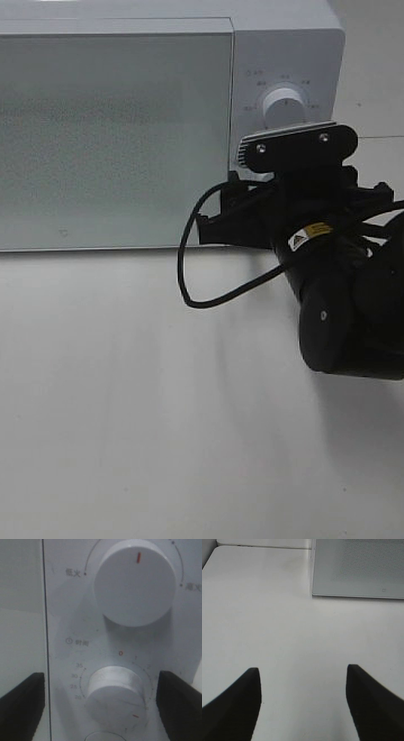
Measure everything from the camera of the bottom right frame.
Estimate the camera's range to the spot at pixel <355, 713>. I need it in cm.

10.7

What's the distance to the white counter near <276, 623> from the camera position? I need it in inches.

19.0

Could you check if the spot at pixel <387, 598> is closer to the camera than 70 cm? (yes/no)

Yes

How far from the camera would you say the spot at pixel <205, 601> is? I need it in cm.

52.2

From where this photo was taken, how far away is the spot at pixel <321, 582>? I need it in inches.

19.5

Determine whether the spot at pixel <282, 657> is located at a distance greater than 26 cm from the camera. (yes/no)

Yes

